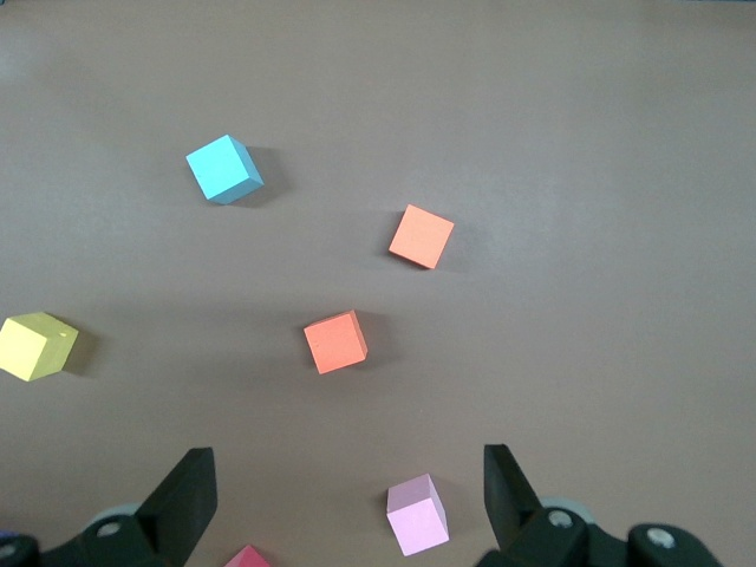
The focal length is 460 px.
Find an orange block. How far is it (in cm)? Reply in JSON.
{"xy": [421, 236], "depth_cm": 54.0}
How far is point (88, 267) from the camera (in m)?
0.623
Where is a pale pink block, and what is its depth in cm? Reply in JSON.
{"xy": [416, 513], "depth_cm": 55.7}
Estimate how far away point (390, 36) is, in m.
0.590
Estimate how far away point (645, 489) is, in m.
0.607
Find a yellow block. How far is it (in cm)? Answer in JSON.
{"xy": [38, 341], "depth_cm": 56.9}
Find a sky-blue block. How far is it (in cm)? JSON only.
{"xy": [225, 170], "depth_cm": 54.6}
